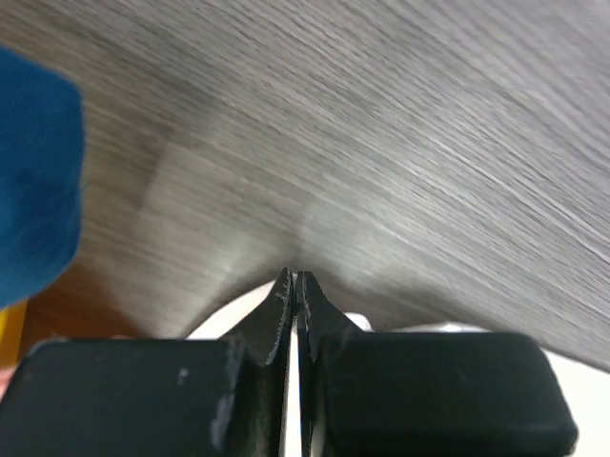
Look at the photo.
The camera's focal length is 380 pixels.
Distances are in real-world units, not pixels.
The distance of the spot at pixel (x=535, y=429) from the spot at pixel (x=212, y=351) is about 27 millimeters.
Between the spot at pixel (x=535, y=429) and the spot at pixel (x=272, y=297), the object deeper in the scene is the spot at pixel (x=272, y=297).
A straight line from the spot at pixel (x=217, y=226) to the spot at pixel (x=272, y=297) would be 54 millimeters long.
In this image, the depth of the spot at pixel (x=190, y=263) is roughly 160 millimeters.
From where the picture was taken, the spot at pixel (x=194, y=19) is about 117 millimeters away.
The distance from the camera to the spot at pixel (x=212, y=351) comes out to 33 millimeters.
The camera is separated from the spot at pixel (x=267, y=185) by 146 millimeters.
From the lens, the spot at pixel (x=217, y=226) is about 152 millimeters away.
